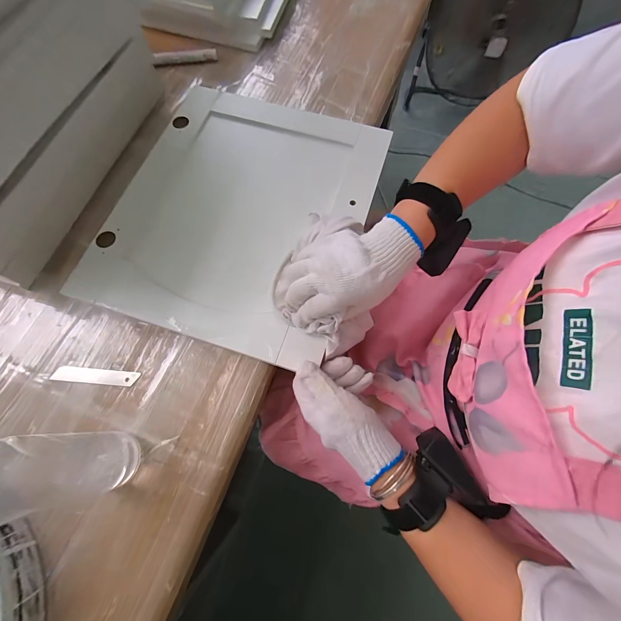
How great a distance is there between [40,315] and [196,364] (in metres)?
0.21

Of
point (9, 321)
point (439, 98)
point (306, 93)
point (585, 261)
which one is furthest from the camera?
point (439, 98)

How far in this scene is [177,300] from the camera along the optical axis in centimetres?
36.3

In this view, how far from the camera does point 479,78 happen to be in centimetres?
133.1

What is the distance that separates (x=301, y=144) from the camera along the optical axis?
460 millimetres

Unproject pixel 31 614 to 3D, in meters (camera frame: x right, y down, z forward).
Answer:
(-0.248, 0.270, 0.257)

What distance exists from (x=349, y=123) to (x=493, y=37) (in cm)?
123.8

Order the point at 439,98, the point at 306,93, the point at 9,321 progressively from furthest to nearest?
the point at 439,98, the point at 306,93, the point at 9,321

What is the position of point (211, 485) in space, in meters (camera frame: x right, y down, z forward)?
(-0.104, 0.183, 0.306)

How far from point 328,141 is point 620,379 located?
43.5 cm

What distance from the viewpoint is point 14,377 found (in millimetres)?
341

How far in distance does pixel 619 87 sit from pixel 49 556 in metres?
0.62

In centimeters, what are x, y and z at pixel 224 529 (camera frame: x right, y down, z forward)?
(-19.7, 49.9, 66.5)

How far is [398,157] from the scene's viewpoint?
4.784 feet

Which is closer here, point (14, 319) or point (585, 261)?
point (585, 261)

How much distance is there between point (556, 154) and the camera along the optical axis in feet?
0.88

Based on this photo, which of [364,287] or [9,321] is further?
[9,321]

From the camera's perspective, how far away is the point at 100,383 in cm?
34.0

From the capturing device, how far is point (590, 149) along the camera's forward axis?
243 mm

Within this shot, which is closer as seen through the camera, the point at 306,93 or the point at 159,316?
the point at 159,316

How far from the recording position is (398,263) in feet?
0.97

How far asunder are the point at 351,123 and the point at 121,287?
0.41m

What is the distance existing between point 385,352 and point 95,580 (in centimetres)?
39.9
